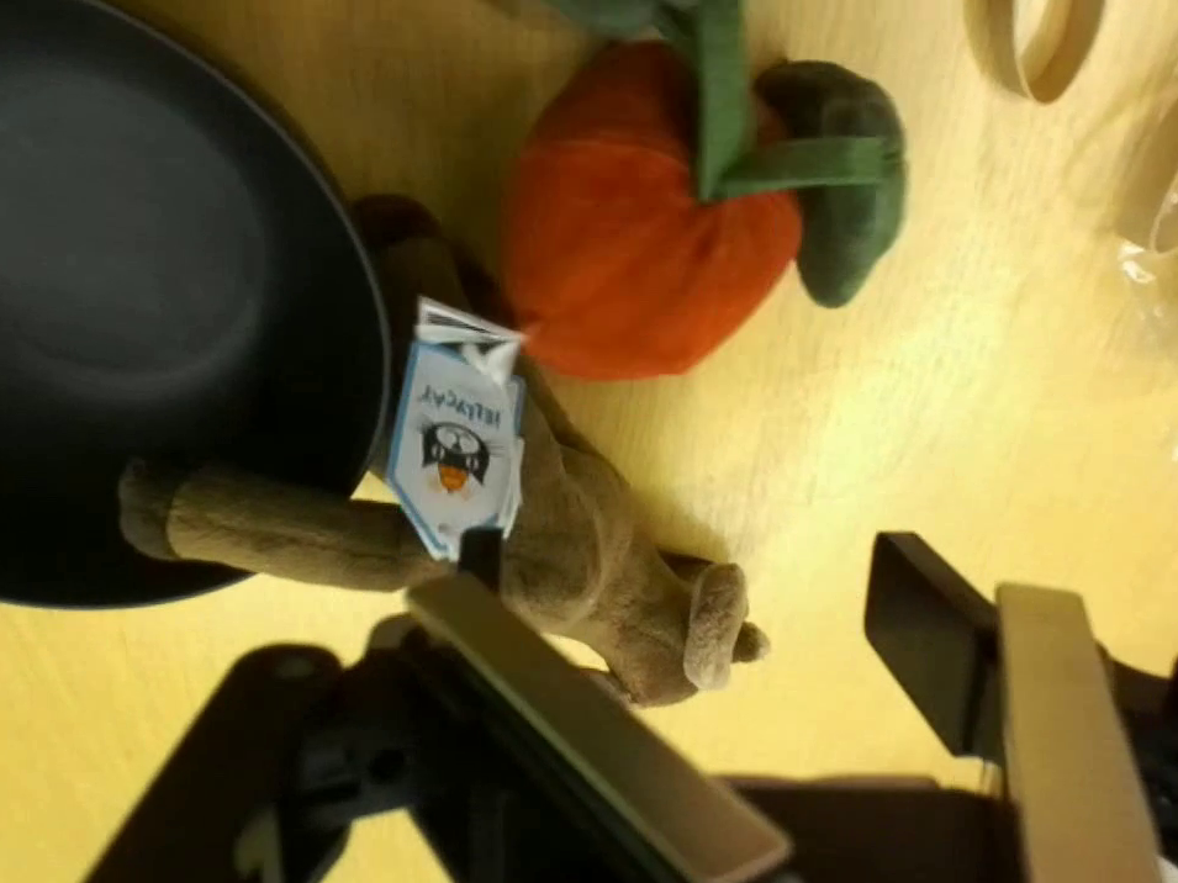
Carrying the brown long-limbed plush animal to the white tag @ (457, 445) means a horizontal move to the left in the frame.
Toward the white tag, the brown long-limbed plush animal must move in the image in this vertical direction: up.
